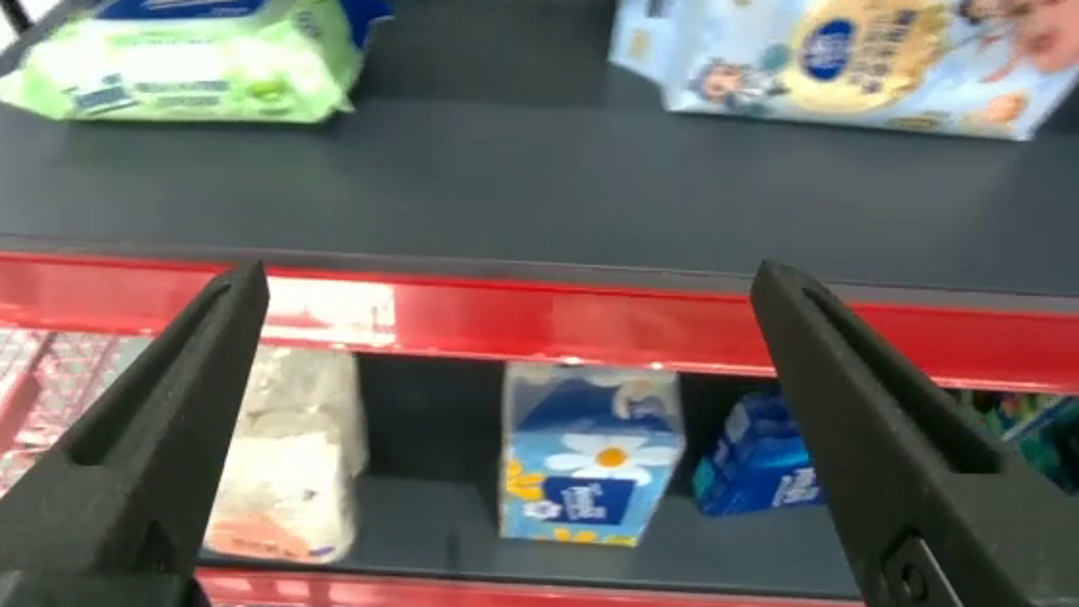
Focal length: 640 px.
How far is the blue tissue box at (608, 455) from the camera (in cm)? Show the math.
Physical size ~ 13.6 cm
Edge pixels: (506, 450), (678, 460)
Apparent size = sqrt((678 - 506)**2 + (460 - 450)**2) = 172 px
Depth = focal length * physical size / apparent size = 640 * 13.6 / 172 = 50.6 cm
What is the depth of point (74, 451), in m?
0.079
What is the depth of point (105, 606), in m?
0.061
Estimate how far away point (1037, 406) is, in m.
0.594
